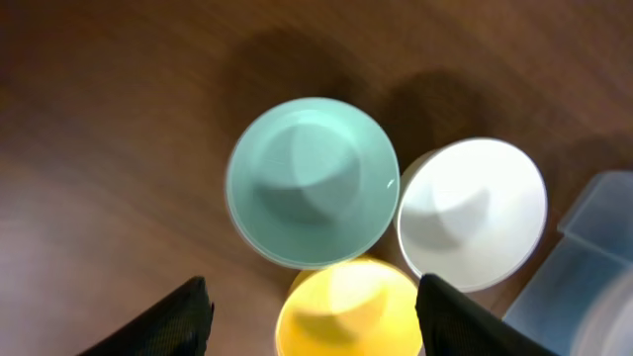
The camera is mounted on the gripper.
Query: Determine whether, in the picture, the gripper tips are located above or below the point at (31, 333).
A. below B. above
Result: B.
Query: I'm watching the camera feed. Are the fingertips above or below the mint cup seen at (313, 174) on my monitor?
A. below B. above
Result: A.
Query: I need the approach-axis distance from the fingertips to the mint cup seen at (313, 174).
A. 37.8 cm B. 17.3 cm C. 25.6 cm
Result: B.
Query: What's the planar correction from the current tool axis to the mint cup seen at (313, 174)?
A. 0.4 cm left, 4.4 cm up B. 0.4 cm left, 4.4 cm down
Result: B.
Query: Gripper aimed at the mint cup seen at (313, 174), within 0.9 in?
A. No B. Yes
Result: A.
